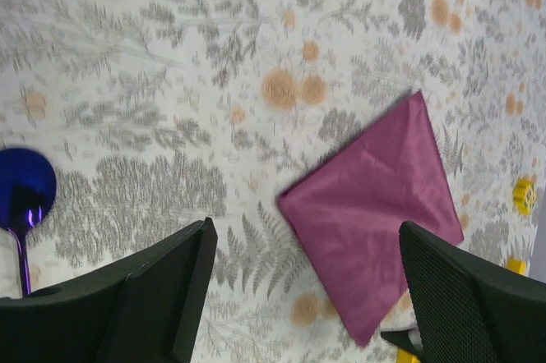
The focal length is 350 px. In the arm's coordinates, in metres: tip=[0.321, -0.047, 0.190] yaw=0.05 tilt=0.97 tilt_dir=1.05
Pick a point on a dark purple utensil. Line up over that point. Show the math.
Dark purple utensil: at (16, 177)
Spot straight below the gripper: (173, 184)
Gap right in the image ≈ -0.099 m
Gap up in the image ≈ 0.012 m
Image right, in the arm's axes = (cos(yaw), sin(yaw)) = (cos(0.05), sin(0.05)) = (0.999, 0.050)
Image up, in the arm's axes = (-sin(yaw), cos(yaw)) = (-0.050, 0.999)
Move = gap right * image right + gap up * image up = -0.099 * (0.999, 0.050) + 0.012 * (-0.050, 0.999) = (-0.100, 0.007) m
Target = tip + move = (0.321, -0.047) + (-0.100, 0.007) = (0.221, -0.040) m
Distance to move = sqrt((-0.100)^2 + 0.007^2) = 0.100 m
Lined up before the move (within 0.02 m)? 0.100 >= 0.02, so no
